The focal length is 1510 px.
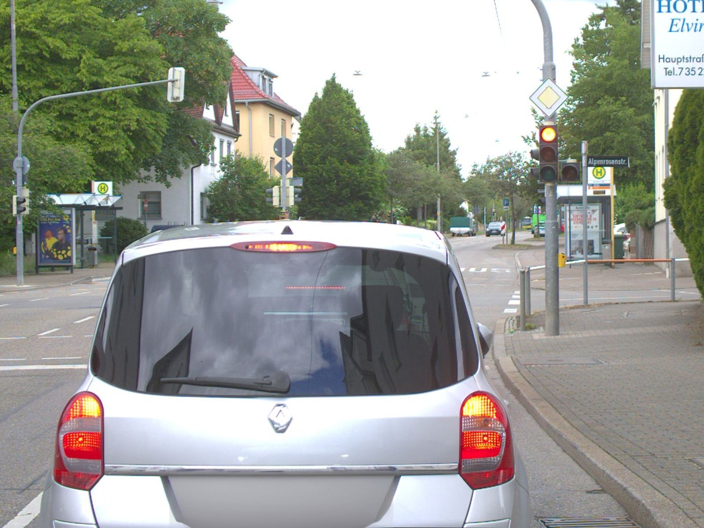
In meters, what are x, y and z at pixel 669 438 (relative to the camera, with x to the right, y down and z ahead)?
(2.24, 1.22, 10.65)

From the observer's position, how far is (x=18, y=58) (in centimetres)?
6165

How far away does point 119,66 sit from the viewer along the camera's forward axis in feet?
205

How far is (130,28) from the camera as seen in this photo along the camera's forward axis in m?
64.4

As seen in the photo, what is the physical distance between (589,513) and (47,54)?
57.2m

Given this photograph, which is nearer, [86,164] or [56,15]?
[86,164]

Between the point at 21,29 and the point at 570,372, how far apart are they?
5304cm

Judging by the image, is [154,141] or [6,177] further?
[154,141]

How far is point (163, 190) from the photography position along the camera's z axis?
7912cm

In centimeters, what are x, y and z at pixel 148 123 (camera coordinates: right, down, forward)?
(-836, -570, 6183)

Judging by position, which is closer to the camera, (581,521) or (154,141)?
(581,521)

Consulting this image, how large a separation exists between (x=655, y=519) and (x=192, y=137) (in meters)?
62.9

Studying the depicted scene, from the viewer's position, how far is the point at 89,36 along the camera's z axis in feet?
208

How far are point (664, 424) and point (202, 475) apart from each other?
723 cm

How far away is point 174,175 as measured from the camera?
68.8 m

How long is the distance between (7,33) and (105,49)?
4.07 meters

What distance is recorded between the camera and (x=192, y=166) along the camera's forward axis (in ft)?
226

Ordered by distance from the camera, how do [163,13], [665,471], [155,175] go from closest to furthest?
[665,471] < [163,13] < [155,175]

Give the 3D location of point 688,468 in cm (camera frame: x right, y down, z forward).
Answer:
(206, 125, 923)

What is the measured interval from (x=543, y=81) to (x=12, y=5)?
1770 inches

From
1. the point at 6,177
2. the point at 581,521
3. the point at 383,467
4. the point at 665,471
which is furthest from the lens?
the point at 6,177

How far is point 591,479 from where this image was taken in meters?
9.47

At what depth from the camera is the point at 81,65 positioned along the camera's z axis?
64.3 metres
